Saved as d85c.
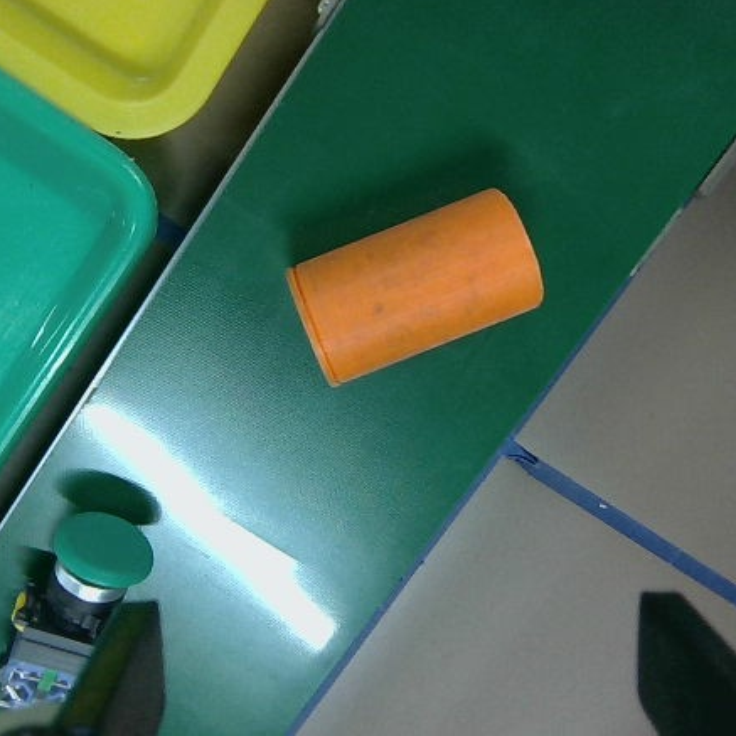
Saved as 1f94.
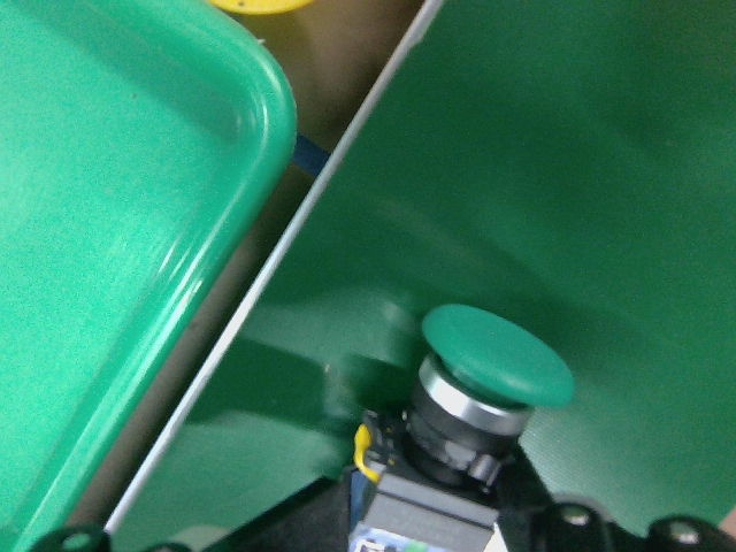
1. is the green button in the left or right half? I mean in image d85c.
left
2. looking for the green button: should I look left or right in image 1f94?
right
